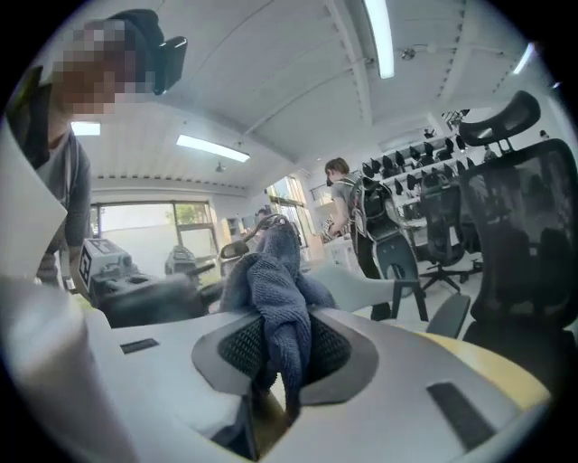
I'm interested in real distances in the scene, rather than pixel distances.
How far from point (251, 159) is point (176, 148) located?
60.55 inches

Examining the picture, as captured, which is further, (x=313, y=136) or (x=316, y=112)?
(x=313, y=136)

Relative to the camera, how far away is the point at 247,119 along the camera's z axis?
170.1cm

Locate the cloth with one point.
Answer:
(270, 288)

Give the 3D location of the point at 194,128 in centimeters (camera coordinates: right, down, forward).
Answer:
(-140.2, -157.6, 146.2)

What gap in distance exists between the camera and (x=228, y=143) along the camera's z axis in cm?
204.9

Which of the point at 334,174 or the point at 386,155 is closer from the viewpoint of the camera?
the point at 334,174

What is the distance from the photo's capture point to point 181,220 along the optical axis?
271.7 centimetres

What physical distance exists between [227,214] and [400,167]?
399.2 centimetres

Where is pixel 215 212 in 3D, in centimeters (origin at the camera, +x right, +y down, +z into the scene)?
(-190.2, -57.7, 322.2)

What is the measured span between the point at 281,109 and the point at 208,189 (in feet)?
8.193

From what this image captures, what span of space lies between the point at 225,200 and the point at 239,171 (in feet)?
3.067

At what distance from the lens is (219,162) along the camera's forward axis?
7.924 ft

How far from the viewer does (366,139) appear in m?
2.459

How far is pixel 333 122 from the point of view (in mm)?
2165

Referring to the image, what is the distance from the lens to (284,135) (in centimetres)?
228.8

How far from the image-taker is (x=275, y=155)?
258.2 cm

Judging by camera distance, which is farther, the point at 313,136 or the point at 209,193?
the point at 209,193
